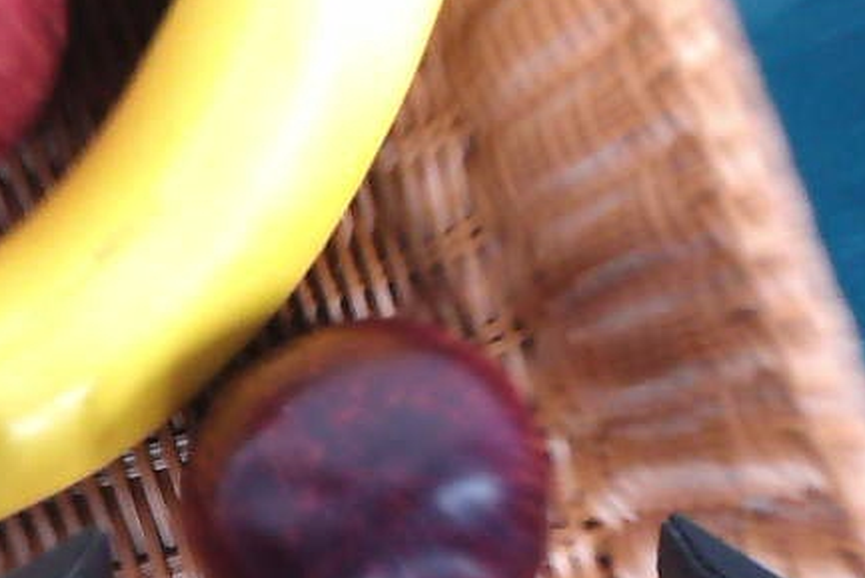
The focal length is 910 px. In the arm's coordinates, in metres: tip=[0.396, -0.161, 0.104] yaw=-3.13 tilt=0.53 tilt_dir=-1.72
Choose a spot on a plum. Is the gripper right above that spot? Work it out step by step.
Plum: at (374, 505)
Spot straight below the gripper: (394, 546)
Offset right in the image ≈ -0.002 m
Offset up in the image ≈ 0.005 m
Image right, in the arm's axes = (cos(yaw), sin(yaw)) = (cos(-3.13), sin(-3.13)) = (-1.000, -0.012)
Image up, in the arm's axes = (-sin(yaw), cos(yaw)) = (0.012, -1.000)
Move = offset right × image right + offset up × image up = -0.002 × (-1.000, -0.012) + 0.005 × (0.012, -1.000) = (0.002, -0.005) m
Target = tip + move = (0.396, -0.161) + (0.002, -0.005) = (0.398, -0.166) m
Length of the move = √(0.002² + (-0.005)²) = 0.005 m
Lined up (within 0.02 m)? 0.005 < 0.02, so yes
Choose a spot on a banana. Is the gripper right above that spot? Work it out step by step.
Banana: at (164, 231)
Spot straight below the gripper: (394, 546)
Offset right in the image ≈ -0.034 m
Offset up in the image ≈ 0.048 m
Image right, in the arm's axes = (cos(yaw), sin(yaw)) = (cos(-3.13), sin(-3.13)) = (-1.000, -0.012)
Image up, in the arm's axes = (-sin(yaw), cos(yaw)) = (0.012, -1.000)
Move = offset right × image right + offset up × image up = -0.034 × (-1.000, -0.012) + 0.048 × (0.012, -1.000) = (0.035, -0.048) m
Target = tip + move = (0.396, -0.161) + (0.035, -0.048) = (0.431, -0.209) m
Length of the move = √(0.035² + (-0.048)²) = 0.059 m
Lined up (within 0.02 m)? 0.059 ≥ 0.02, so no
